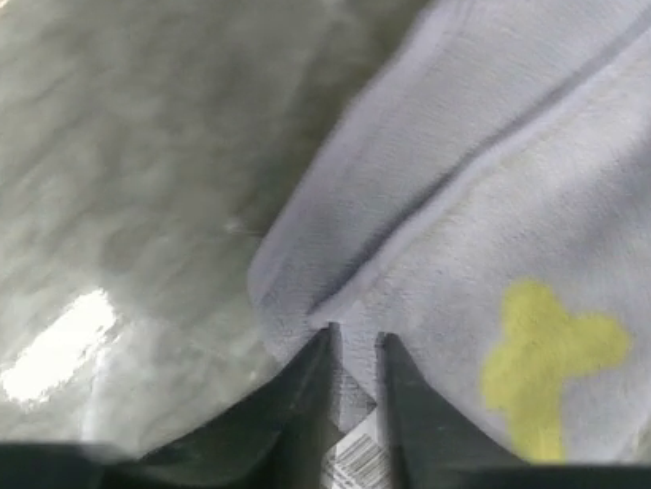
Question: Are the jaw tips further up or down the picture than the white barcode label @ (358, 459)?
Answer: up

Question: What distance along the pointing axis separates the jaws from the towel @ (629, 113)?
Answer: 6.4 cm

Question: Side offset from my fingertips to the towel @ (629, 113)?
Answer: right: 7.4 cm

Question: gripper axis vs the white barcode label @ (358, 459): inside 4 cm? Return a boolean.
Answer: false

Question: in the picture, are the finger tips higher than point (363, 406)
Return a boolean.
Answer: true

